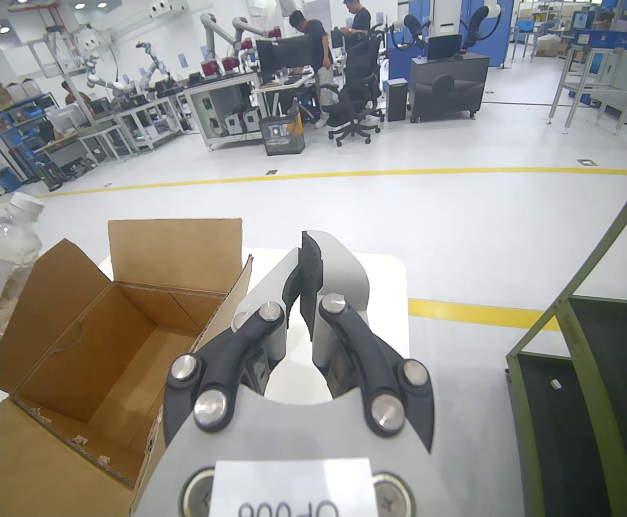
How far is point (x=196, y=211) from me, looking through this camera in cm? Leave out the unit.
227
is point (x=509, y=79) closer than 210 centimetres to the camera
No
Based on this photo, what's the distance between point (x=509, y=79) and point (x=495, y=249) in cm? Leave out the unit.
466
From where the camera is, is point (x=247, y=252) the more distant one compared to point (x=204, y=150)?
No
